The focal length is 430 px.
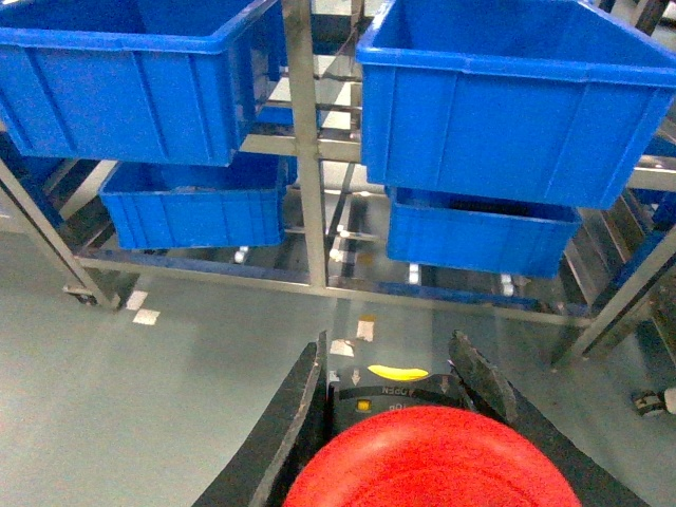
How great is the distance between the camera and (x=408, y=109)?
48.5cm

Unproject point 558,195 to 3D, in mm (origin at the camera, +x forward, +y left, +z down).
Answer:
(536, -265, -86)

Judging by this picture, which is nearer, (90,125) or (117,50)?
(117,50)

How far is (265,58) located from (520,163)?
478 millimetres

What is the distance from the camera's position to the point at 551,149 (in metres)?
0.497

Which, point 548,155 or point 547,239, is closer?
point 548,155

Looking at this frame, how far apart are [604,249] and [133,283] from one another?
1399 mm

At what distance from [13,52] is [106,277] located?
819mm

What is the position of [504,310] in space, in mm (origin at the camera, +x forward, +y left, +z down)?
(991, -362, 109)

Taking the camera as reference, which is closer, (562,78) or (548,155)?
(562,78)

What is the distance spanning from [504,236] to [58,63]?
87.1 cm

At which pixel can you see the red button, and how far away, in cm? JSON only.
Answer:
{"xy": [433, 465], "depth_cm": 5.9}

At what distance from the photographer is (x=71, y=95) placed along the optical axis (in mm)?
538

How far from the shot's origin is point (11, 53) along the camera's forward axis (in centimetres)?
50.5

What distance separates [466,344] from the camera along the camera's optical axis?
0.285 ft

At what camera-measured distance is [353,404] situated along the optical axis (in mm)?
89

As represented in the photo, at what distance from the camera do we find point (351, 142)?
692 millimetres

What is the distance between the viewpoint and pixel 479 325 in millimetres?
1253
